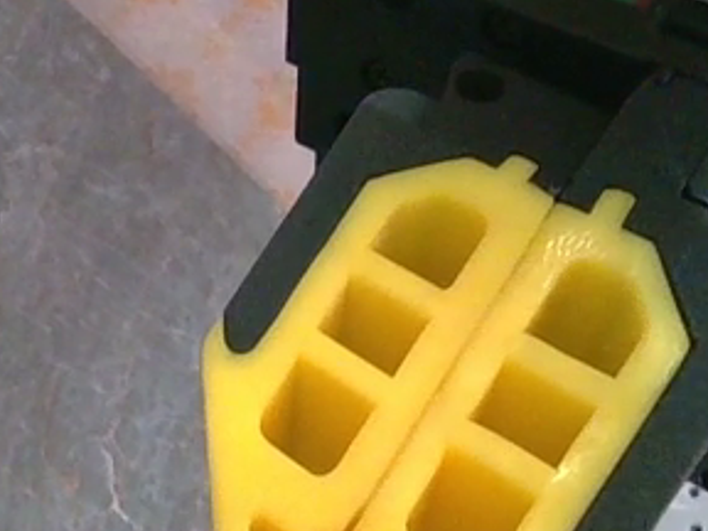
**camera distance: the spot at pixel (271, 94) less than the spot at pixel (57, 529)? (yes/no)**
No

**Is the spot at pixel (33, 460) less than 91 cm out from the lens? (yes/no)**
Yes

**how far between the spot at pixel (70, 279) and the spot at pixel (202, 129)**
23.4 cm

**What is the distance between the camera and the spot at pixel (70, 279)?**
53.3 cm

